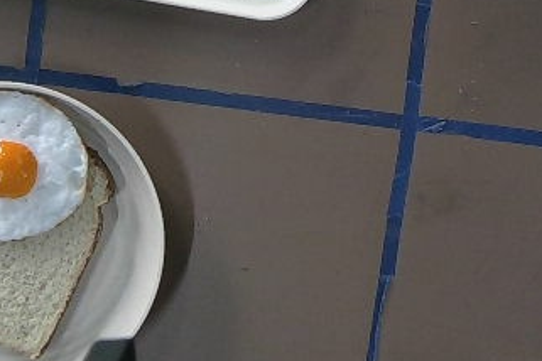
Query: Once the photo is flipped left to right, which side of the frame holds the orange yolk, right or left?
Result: Right.
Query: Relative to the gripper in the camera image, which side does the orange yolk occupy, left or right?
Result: Left.
